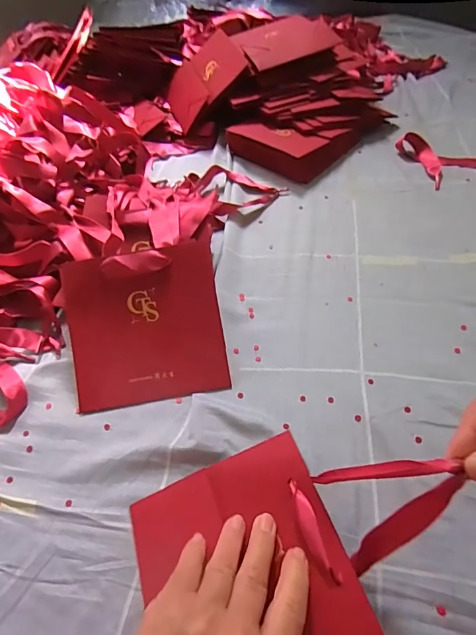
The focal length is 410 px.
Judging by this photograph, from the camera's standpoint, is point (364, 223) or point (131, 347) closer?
point (131, 347)

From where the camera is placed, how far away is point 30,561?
0.980ft

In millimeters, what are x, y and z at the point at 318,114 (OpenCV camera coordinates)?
(119, -302, 609)

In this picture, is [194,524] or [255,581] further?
[194,524]

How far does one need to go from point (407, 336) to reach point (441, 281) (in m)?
0.086

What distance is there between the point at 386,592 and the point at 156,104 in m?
0.739

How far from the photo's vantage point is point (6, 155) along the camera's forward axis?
48.3cm

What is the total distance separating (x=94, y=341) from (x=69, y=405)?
0.205 feet

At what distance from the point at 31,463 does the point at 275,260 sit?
31.8 centimetres

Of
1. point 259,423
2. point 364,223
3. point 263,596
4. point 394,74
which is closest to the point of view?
point 263,596

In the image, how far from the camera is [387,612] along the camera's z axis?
265mm

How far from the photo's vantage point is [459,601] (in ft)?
0.864

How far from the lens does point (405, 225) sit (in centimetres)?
50.2

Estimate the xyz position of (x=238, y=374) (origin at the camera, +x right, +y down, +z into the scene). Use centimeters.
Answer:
(0.0, 5.3, 38.3)

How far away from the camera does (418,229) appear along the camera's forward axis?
0.496 m

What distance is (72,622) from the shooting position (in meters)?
0.275

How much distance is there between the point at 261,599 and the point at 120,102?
0.764 metres

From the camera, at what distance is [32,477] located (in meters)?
0.339

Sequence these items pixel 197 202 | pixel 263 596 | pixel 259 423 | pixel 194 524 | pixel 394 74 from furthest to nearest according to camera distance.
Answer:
pixel 394 74 > pixel 197 202 > pixel 259 423 > pixel 194 524 > pixel 263 596

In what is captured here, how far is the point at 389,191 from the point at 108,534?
0.507 m

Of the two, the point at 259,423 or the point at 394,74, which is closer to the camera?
the point at 259,423

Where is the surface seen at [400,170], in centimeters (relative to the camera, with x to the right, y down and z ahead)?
(22.7, -20.6, 57.4)

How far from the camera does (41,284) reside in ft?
1.443
